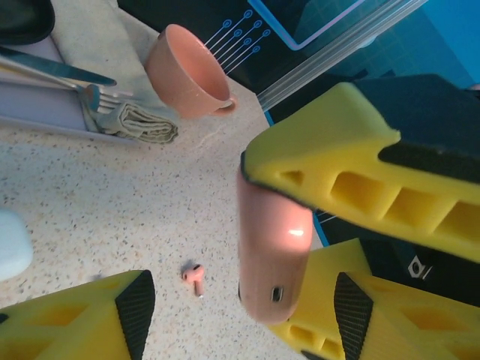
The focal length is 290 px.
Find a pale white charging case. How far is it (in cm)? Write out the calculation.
Position in the image: (16, 244)
Edge pixels: (16, 214), (16, 274)
Apparent span = 274 - 214 = 60 px
Actual span: about 3.7 cm
Distance = focal length * actual span / apparent span = 290 * 3.7 / 60 = 17.9 cm
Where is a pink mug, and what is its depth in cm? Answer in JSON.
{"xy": [187, 76], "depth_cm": 33.2}
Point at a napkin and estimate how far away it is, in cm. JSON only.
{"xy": [91, 37], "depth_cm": 31.5}
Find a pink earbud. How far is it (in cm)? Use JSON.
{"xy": [192, 275], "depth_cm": 29.0}
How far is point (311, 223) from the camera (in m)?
0.078
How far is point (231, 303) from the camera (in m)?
0.330
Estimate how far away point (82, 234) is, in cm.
23.1
